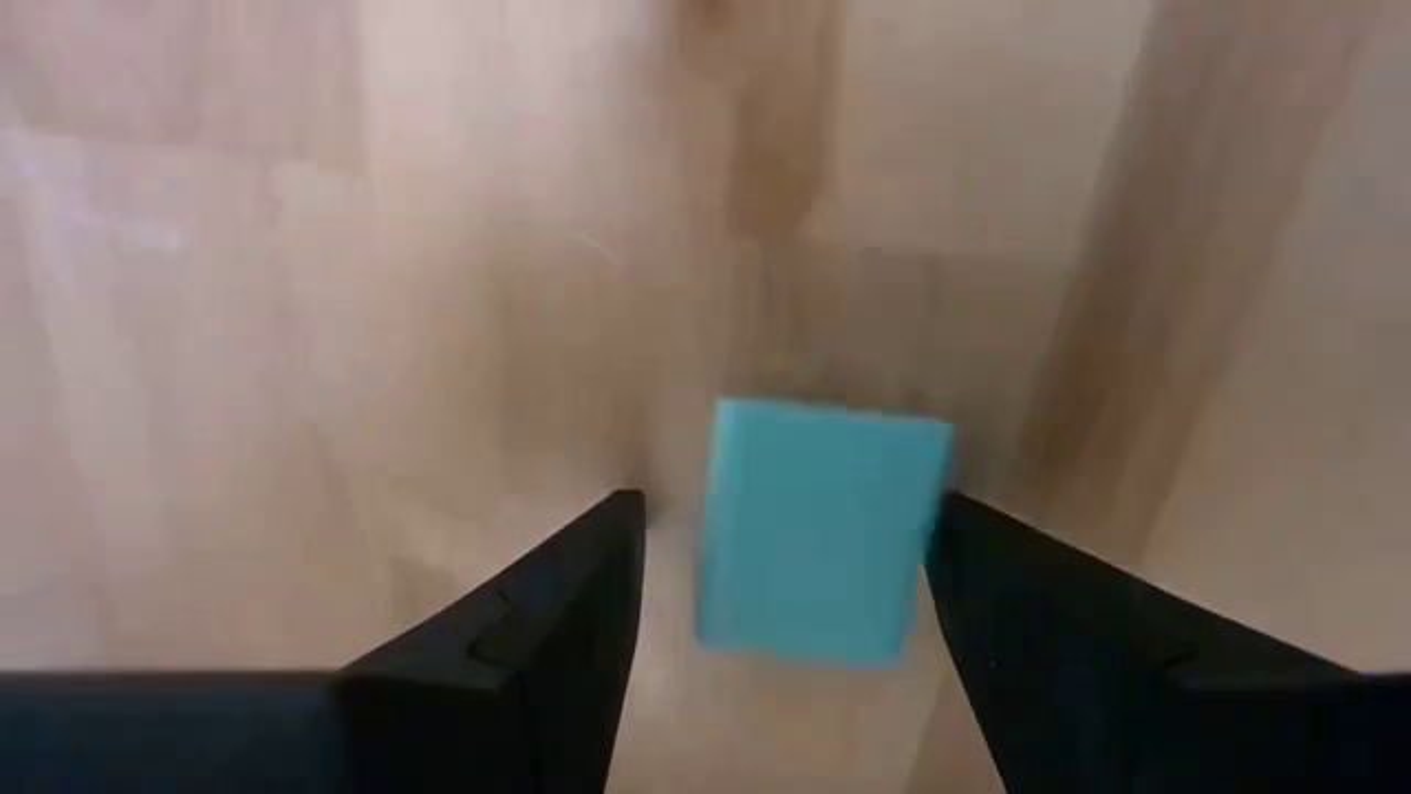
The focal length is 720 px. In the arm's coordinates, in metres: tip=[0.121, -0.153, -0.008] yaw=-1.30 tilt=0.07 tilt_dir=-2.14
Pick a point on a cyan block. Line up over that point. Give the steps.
Cyan block: pixel (825, 473)
Where the gripper would land: (777, 529)
Offset right in the picture ≈ 0.005 m
Offset up in the picture ≈ 0.014 m
Picture right, in the arm's axes = (cos(yaw), sin(yaw)) = (cos(-1.30), sin(-1.30)) = (0.267, -0.964)
Picture up, in the arm's axes = (-sin(yaw), cos(yaw)) = (0.964, 0.267)
Move = offset right · picture right + offset up · picture up = 0.005 · (0.267, -0.964) + 0.014 · (0.964, 0.267) = (0.015, -0.001) m
Target = tip + move = (0.121, -0.153) + (0.015, -0.001) = (0.136, -0.154) m
Length of the move = √(0.015² + (-0.001)²) = 0.015 m
Lined up to begin with (within 0.02 m)? 0.015 < 0.02, so yes
